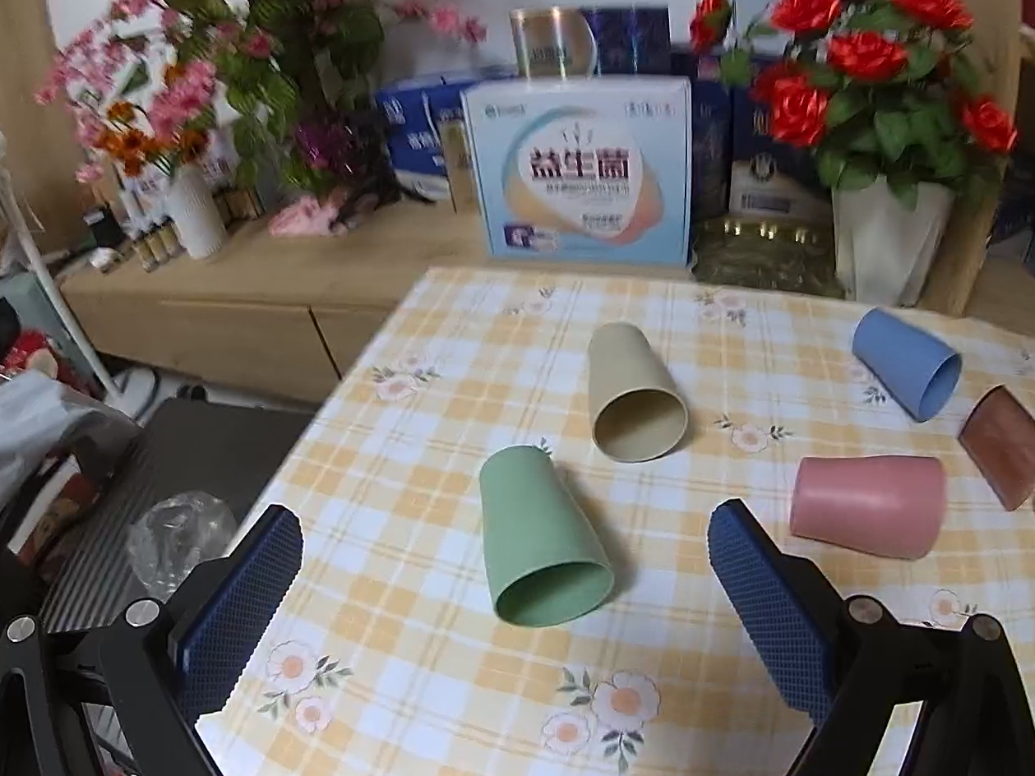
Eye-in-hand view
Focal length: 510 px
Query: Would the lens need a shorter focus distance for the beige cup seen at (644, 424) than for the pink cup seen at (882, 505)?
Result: No.
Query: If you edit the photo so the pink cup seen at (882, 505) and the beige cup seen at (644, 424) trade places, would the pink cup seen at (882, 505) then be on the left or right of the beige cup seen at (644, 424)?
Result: Left.
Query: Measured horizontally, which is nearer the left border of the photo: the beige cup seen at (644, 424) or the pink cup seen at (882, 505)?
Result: The beige cup.
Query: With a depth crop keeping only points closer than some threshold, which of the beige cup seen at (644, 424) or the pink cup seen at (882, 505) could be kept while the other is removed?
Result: The pink cup.
